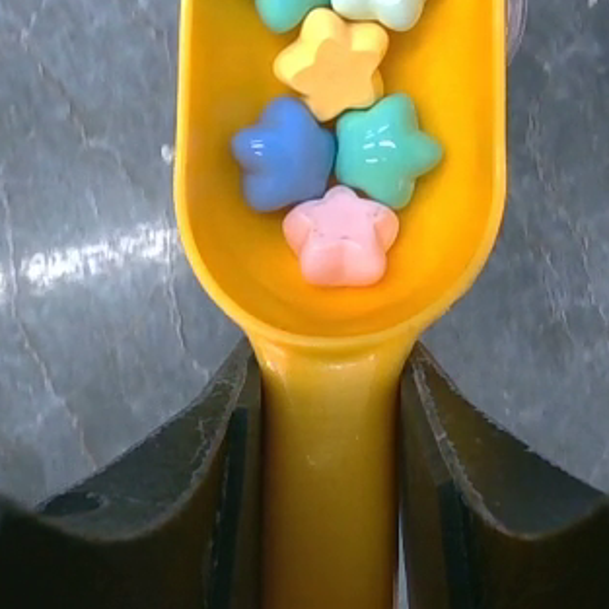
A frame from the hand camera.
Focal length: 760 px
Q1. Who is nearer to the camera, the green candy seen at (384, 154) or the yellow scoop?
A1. yellow scoop

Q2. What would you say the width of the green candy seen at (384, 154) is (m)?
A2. 0.018

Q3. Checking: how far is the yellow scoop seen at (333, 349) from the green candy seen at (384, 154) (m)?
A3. 0.041

